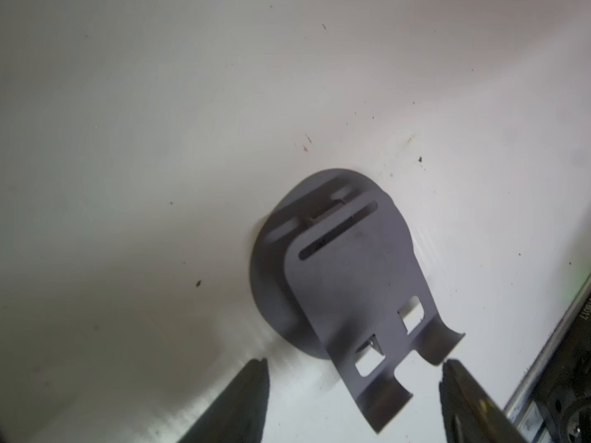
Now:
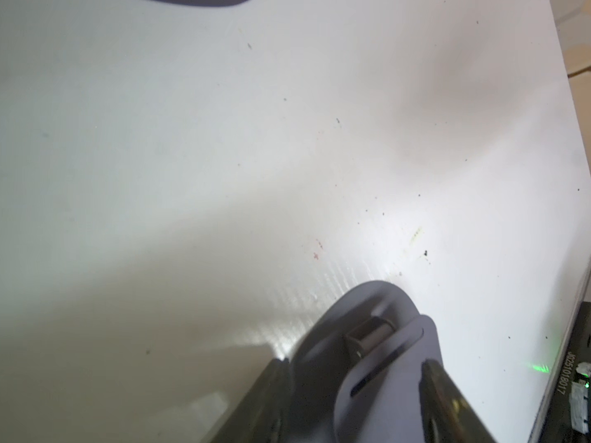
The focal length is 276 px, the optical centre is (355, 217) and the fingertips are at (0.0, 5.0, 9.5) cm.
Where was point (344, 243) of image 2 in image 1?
[333, 141]
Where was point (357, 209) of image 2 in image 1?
[346, 112]
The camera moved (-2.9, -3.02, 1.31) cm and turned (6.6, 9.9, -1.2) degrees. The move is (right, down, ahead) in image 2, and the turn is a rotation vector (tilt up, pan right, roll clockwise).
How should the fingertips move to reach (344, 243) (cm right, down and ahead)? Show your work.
Match in image 1: (333, 141)
Lens distortion: small, but non-square pixels can throw off triangulation
Depth ≈ 11.9 cm
Right of the camera = (x - centre x) · depth / focal length = (344 - 355) · 11.9 / 276 = -0.5 cm
Down from the camera = (y - centre y) · depth / focal length = (243 - 217) · 11.9 / 276 = 1.1 cm
From the fingertips = (right, down, depth) - fingertips = (-0.5, 1.1, 11.9) - (0.0, 5.0, 9.5) = (-0.5, -3.9, 2.4) cm
Is that point where the fingertips would close? no
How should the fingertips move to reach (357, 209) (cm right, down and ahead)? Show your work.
Match in image 1: (346, 112)
Lens distortion: small, but non-square pixels can throw off triangulation
Depth ≈ 12.5 cm
Right of the camera = (x - centre x) · depth / focal length = (357 - 355) · 12.5 / 276 = 0.1 cm
Down from the camera = (y - centre y) · depth / focal length = (209 - 217) · 12.5 / 276 = -0.4 cm
From the fingertips = (right, down, depth) - fingertips = (0.1, -0.4, 12.5) - (0.0, 5.0, 9.5) = (0.1, -5.4, 3.0) cm
Is that point where the fingertips would close? no
